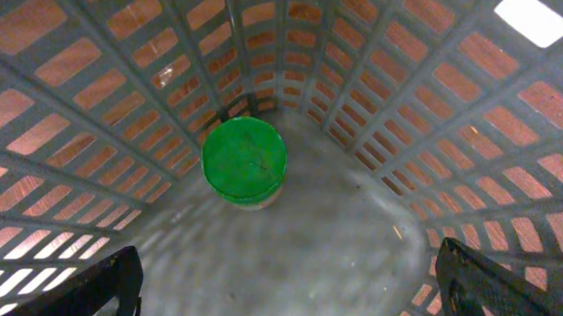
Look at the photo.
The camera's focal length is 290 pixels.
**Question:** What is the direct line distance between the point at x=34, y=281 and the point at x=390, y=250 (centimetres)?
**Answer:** 31.0 cm

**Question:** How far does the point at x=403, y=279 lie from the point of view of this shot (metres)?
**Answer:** 0.276 m

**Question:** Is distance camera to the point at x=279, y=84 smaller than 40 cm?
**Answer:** yep

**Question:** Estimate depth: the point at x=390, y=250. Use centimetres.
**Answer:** 28.5 cm

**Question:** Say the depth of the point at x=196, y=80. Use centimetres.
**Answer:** 21.2 cm

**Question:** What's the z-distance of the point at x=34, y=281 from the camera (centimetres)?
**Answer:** 23.4 cm

